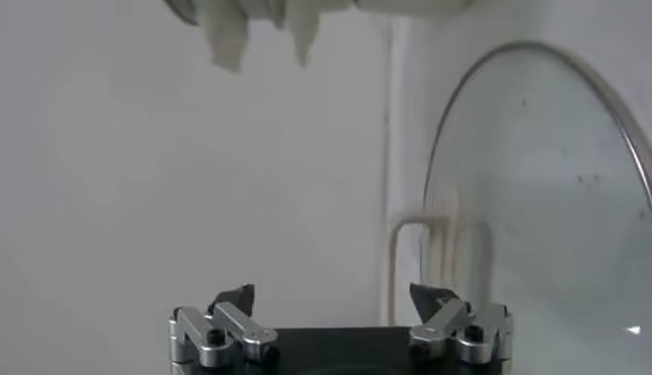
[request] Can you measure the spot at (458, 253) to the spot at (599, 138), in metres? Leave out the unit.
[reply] 0.163
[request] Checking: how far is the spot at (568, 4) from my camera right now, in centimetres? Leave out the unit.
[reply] 19.1
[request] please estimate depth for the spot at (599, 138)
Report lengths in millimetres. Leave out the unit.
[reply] 169
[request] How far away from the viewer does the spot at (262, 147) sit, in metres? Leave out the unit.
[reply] 0.634
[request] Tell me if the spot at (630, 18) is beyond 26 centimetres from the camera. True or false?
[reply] false
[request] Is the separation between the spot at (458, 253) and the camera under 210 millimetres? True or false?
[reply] false
